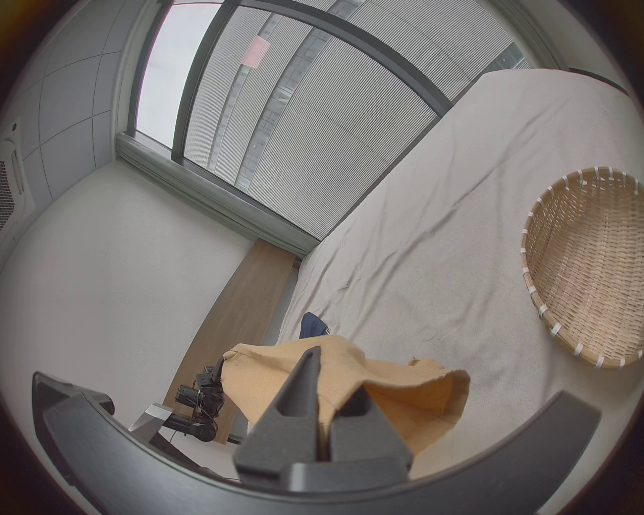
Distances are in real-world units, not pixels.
Question: So how far is the spot at pixel (260, 269) from the spot at pixel (238, 186)?
Answer: Around 0.77 m.

Question: What is the depth value of the spot at pixel (176, 237)?
Answer: Around 1.15 m.

Question: distance camera the spot at pixel (235, 271)
Answer: Around 1.30 m.

Question: how far away is the spot at pixel (204, 182) from the spot at pixel (235, 271)
Answer: Around 0.79 m.

Question: The spot at pixel (471, 191) from the spot at pixel (176, 237), distance?
Answer: Around 1.77 m.

Question: Is the spot at pixel (204, 182) less than 2 m from the camera? (Y/N)
Answer: Y.

Question: What's the distance to the spot at pixel (238, 186) from the camera position?
Answer: Around 1.40 m.

Question: please estimate depth for the spot at pixel (260, 269)
Answer: Around 1.37 m.

